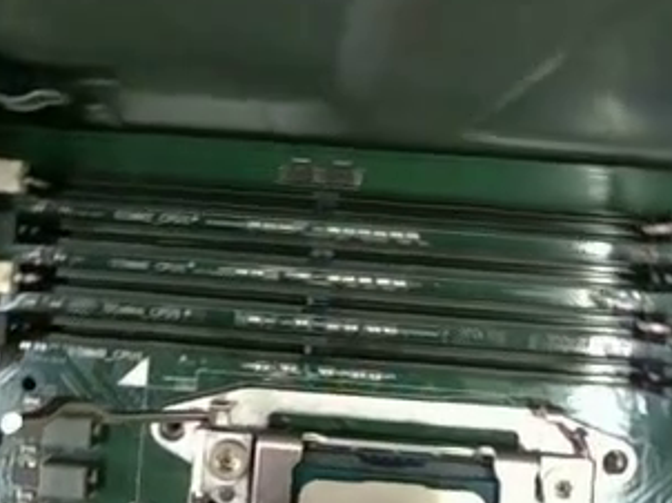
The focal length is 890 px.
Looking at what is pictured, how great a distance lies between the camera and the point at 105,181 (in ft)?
0.61

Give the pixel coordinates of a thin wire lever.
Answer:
(92, 410)

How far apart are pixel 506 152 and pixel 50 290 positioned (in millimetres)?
101

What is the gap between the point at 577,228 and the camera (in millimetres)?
192

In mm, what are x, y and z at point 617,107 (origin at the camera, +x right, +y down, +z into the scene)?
(48, -25, 155)

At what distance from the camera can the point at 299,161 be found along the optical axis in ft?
0.63

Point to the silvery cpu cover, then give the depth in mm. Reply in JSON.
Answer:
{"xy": [243, 497], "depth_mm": 186}

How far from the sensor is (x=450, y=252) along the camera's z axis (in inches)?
7.53

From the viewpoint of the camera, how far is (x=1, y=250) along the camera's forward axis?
0.17 metres

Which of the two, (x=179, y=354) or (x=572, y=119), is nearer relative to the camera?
(x=572, y=119)

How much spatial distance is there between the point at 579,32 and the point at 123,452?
0.419 ft

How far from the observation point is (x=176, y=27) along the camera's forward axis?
126 millimetres

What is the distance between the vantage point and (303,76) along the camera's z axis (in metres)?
0.15

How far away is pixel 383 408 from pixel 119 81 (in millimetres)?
87

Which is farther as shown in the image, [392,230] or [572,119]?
[392,230]

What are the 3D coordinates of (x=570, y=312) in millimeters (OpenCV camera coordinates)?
(49, 13, 192)

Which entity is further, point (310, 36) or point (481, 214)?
point (481, 214)

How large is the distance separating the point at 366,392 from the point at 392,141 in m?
0.05

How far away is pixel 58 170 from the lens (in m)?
0.19
